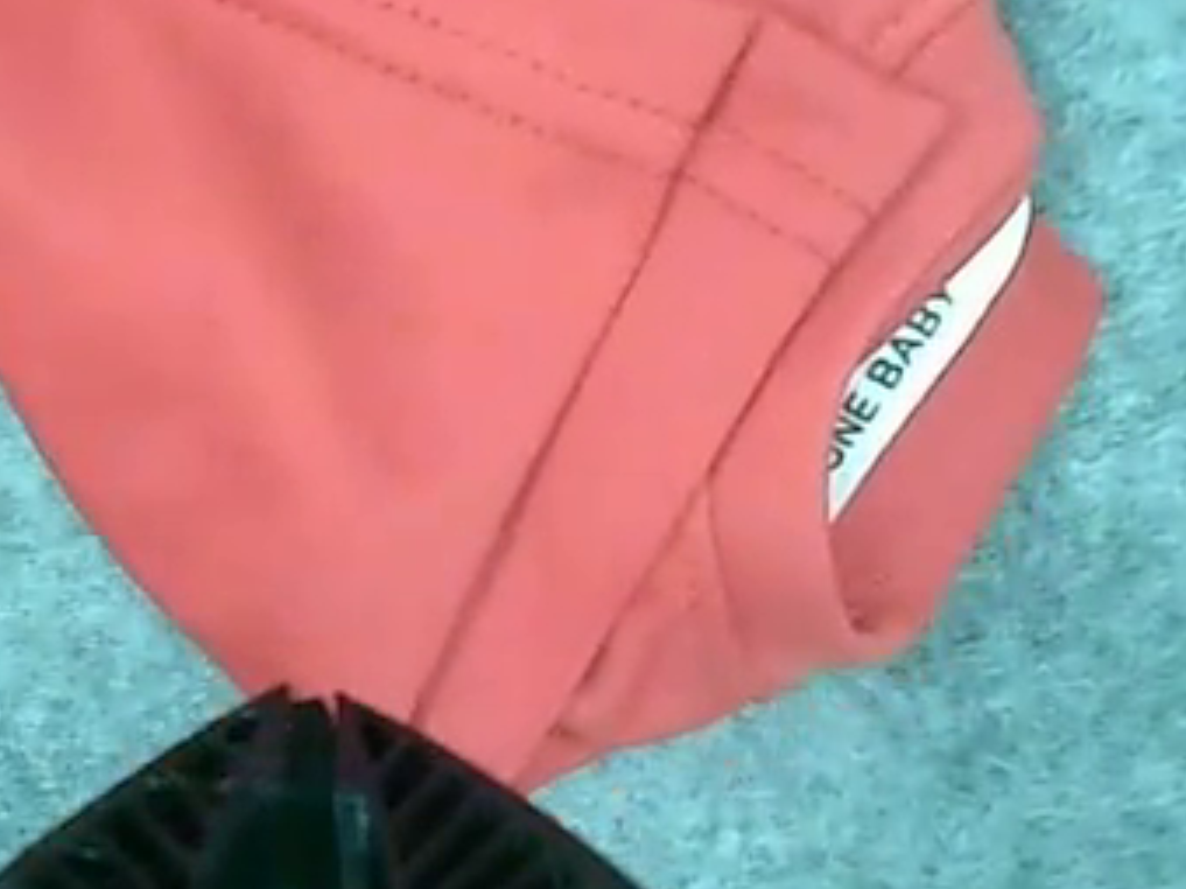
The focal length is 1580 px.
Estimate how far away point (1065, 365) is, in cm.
19.0
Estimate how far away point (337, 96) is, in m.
0.176
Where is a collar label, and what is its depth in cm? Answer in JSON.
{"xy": [914, 383], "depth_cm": 18.8}
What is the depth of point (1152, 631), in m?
0.212
